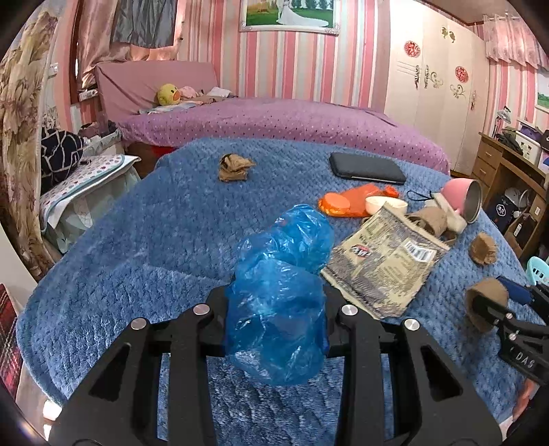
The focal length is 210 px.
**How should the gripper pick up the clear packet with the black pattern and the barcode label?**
Pinch it gently by an edge and lift slowly so the thin packet doesn't tear or slip.

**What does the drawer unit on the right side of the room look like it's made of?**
Wood, by the look of it.

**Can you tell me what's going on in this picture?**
A robot gripper is in front of a crumpled blue plastic bag, with assorted small items spread on a blue cover in a bedroom with pink striped walls.

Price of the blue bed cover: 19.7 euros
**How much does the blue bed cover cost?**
19.7 euros

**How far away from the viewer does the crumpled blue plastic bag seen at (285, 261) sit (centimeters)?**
9.8 cm

